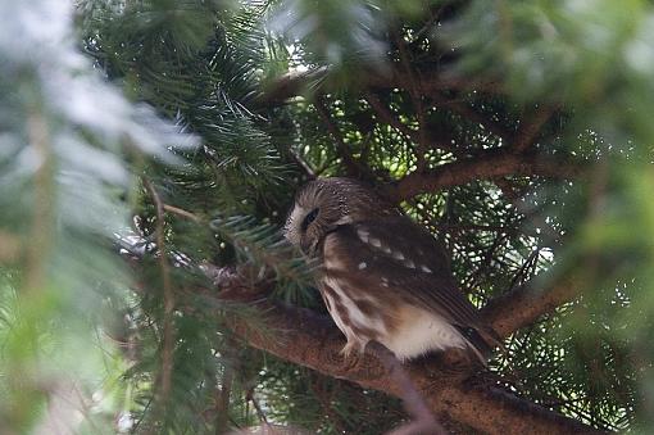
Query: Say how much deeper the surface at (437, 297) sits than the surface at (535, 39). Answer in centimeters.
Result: Around 41.1 cm deeper.
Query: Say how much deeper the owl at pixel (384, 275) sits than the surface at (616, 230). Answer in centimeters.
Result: Around 47.3 cm deeper.
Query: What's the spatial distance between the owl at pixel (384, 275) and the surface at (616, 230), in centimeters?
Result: 48.0 cm
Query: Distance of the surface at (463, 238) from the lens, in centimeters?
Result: Roughly 97.1 cm from the viewpoint.
